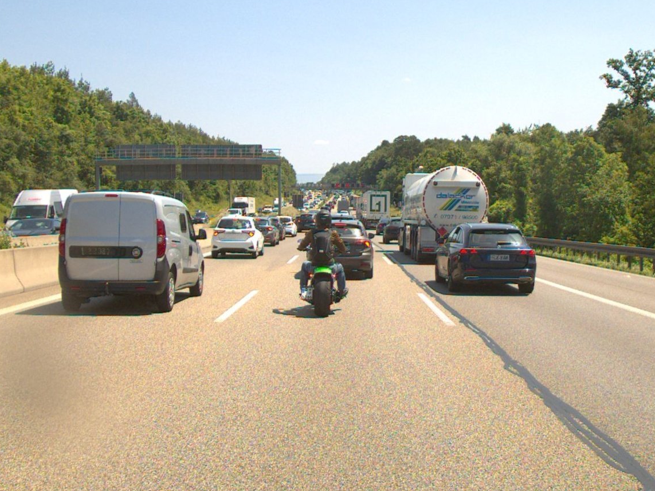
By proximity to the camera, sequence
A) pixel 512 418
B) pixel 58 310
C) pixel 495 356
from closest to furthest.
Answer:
pixel 512 418 → pixel 495 356 → pixel 58 310

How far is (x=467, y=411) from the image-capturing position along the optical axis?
747 cm

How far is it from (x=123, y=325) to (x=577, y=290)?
11.2 metres

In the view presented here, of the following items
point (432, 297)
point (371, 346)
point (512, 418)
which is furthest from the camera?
point (432, 297)

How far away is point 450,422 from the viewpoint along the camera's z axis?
700cm

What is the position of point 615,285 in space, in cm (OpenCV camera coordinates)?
(712, 94, 2260)

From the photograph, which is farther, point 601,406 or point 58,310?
point 58,310

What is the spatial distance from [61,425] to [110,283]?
7650 mm

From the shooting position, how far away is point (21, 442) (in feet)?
21.2

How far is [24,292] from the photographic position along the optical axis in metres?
18.7

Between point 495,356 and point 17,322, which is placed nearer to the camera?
point 495,356

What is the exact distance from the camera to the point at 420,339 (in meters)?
12.0

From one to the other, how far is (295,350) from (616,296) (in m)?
10.4

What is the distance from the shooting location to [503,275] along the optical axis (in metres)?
19.3

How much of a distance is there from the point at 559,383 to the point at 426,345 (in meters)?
2.87

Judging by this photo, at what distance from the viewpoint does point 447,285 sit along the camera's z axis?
72.5ft

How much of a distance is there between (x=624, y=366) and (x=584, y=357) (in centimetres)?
70

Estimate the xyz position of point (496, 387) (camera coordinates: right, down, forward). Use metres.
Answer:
(1.59, 1.27, 8.66)

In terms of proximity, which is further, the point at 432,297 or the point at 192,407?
the point at 432,297

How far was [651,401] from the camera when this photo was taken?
7.94 metres

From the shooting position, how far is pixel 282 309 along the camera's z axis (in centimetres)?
1577

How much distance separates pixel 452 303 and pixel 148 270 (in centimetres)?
583

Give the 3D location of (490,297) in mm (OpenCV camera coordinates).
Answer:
(3283, 1004, 18554)
